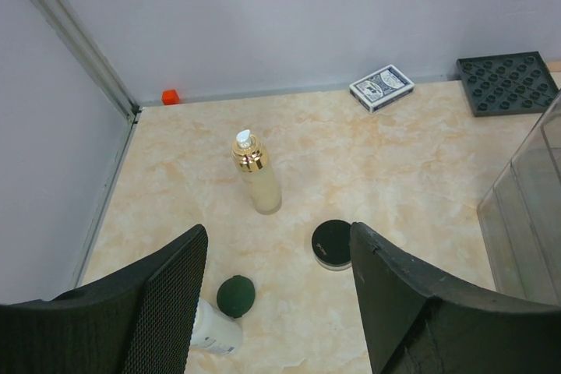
Operator: Which way, left or right, would the black round compact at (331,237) travel in the picture if someone kicked it straight away from the dark green round disc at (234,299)?
Robot: right
Operator: Working rightmost-first in the camera view, which should be grasped before the other, the black round compact or the dark green round disc?
Robot: the black round compact
